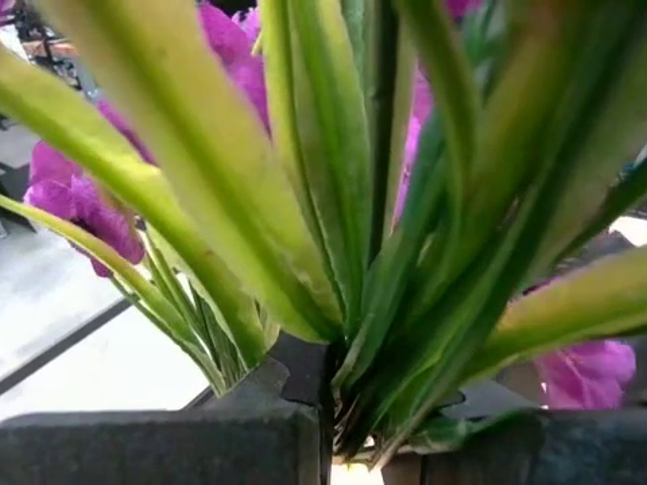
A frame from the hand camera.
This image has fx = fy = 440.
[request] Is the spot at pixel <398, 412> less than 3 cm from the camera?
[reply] nope
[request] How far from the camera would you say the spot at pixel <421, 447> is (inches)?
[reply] 2.4 in
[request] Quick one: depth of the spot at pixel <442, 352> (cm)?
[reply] 7.4 cm
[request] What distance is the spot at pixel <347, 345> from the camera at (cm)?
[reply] 8.5 cm
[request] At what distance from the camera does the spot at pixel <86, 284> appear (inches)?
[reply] 77.6 in
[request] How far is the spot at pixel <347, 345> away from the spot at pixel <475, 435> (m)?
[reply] 0.041 m
